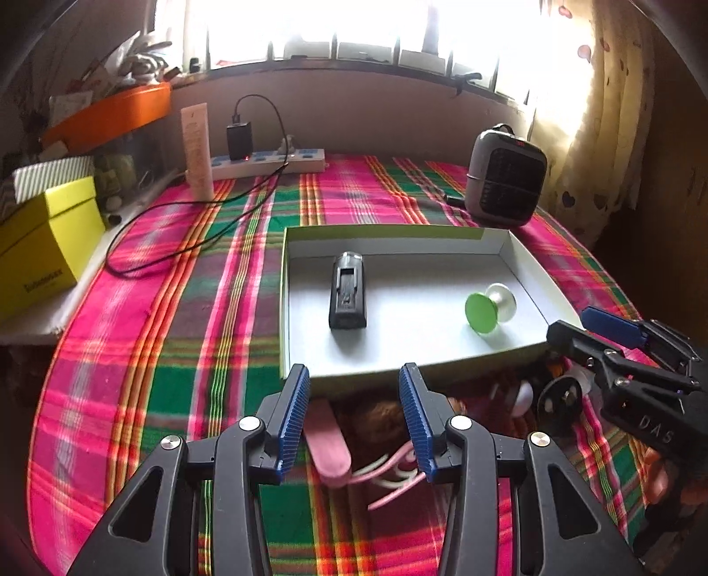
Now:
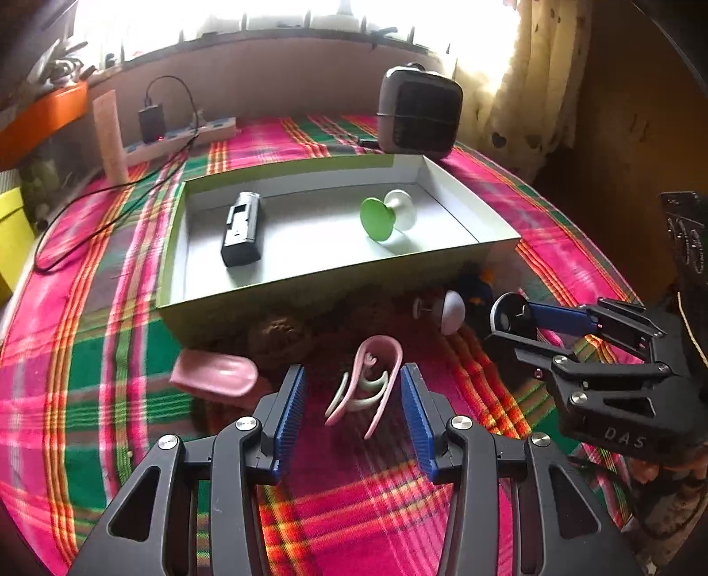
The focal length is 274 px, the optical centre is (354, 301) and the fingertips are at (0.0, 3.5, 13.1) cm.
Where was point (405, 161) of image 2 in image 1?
[493, 235]
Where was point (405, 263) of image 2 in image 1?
[501, 358]
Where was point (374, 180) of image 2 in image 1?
[464, 250]
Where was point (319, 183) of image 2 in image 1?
[415, 248]
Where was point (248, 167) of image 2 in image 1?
[343, 216]
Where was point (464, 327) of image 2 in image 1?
[529, 412]
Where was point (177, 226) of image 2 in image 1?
[284, 277]
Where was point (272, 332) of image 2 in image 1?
[384, 417]
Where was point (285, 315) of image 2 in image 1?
[395, 400]
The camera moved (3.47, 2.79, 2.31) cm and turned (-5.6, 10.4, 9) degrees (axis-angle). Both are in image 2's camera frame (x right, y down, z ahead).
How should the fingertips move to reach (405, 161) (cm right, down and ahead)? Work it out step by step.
In image 1: (493, 235)
Lens distortion: too large to triangulate
Depth ≈ 25.5 cm
Right of the camera ≈ 5.4 cm
Down from the camera ≈ -14.5 cm
Offset = (right, down, depth) - fingertips = (5.4, -14.5, 25.5) - (0.0, 3.5, 13.1) = (5.4, -18.0, 12.4) cm
Would the fingertips close on that exact spot? no
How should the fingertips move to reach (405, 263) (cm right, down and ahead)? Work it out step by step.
In image 1: (501, 358)
Lens distortion: too large to triangulate
Depth ≈ 14.6 cm
Right of the camera = (x - centre x) * depth / focal length = (405 - 354) * 14.6 / 274 = 2.7 cm
Down from the camera = (y - centre y) * depth / focal length = (263 - 301) * 14.6 / 274 = -2.0 cm
Offset = (right, down, depth) - fingertips = (2.7, -2.0, 14.6) - (0.0, 3.5, 13.1) = (2.7, -5.5, 1.5) cm
Would the fingertips close on that exact spot? no
